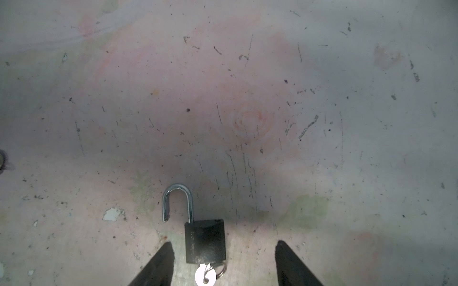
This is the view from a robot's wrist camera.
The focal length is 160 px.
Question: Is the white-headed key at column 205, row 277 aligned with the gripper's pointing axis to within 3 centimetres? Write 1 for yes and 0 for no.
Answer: 0

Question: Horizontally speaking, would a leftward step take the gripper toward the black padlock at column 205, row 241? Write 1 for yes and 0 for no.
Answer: 1

